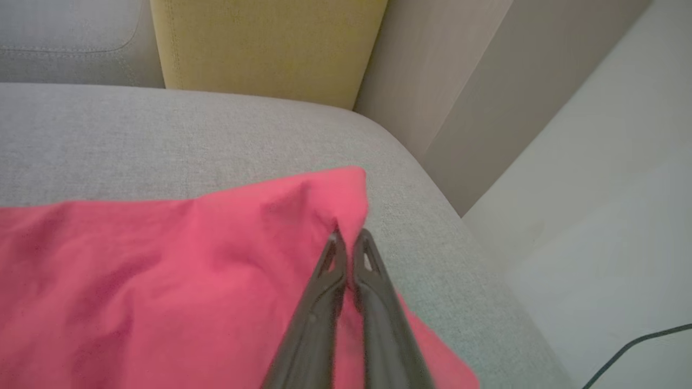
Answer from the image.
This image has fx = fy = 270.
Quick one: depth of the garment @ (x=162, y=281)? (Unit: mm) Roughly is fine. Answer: ~118 mm
